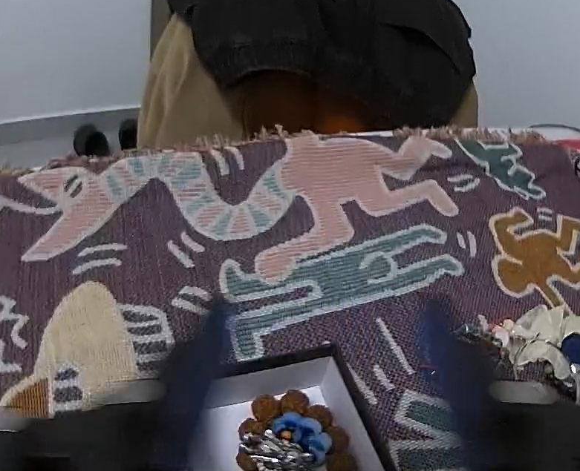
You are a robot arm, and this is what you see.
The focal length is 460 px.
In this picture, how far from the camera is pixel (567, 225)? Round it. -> 18 inches
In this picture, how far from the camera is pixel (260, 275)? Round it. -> 15 inches
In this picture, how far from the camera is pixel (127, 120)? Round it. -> 64 inches
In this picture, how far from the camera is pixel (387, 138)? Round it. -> 19 inches
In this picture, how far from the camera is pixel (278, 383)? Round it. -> 11 inches
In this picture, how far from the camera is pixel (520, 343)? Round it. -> 13 inches
